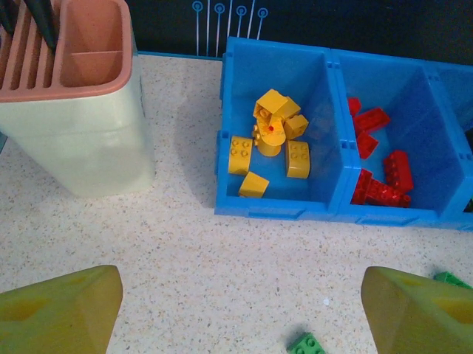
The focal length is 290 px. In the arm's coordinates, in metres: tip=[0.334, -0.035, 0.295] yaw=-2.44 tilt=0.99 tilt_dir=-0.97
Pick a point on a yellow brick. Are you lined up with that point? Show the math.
Yellow brick: pixel (298, 158)
Going straight down, the gripper lands at: (206, 320)
Error right in the image ~ 0.122 m
Error up in the image ~ 0.220 m
Image right, in the arm's axes = (cos(yaw), sin(yaw)) = (cos(-2.44), sin(-2.44)) = (-0.764, -0.645)
Image up, in the arm's axes = (-sin(yaw), cos(yaw)) = (0.645, -0.764)
Move = error right * image right + error up * image up = 0.122 * (-0.764, -0.645) + 0.220 * (0.645, -0.764) = (0.049, -0.247) m
Target = tip + move = (0.334, -0.035) + (0.049, -0.247) = (0.383, -0.282) m
Length of the move = sqrt(0.049**2 + (-0.247)**2) = 0.252 m
Lined up (within 0.02 m)? 0.252 >= 0.02, so no
